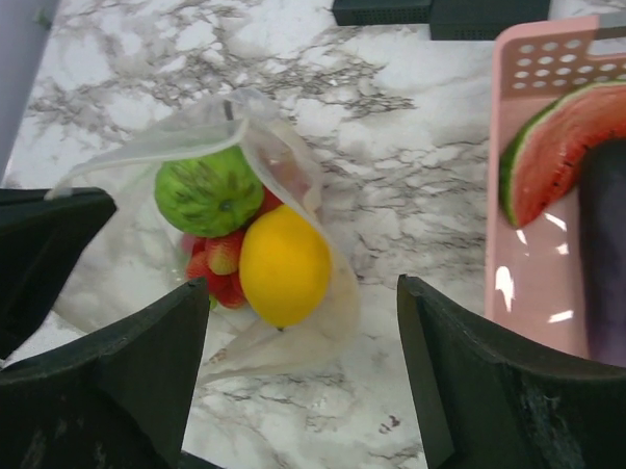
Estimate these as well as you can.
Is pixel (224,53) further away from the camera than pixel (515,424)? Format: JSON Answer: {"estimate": true}
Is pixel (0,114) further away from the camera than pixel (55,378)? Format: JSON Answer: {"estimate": true}
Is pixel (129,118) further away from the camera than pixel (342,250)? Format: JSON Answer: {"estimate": true}
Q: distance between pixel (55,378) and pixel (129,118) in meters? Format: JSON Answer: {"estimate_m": 0.516}
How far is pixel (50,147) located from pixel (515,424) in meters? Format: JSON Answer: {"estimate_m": 0.647}
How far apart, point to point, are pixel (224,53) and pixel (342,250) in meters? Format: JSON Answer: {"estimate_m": 0.280}
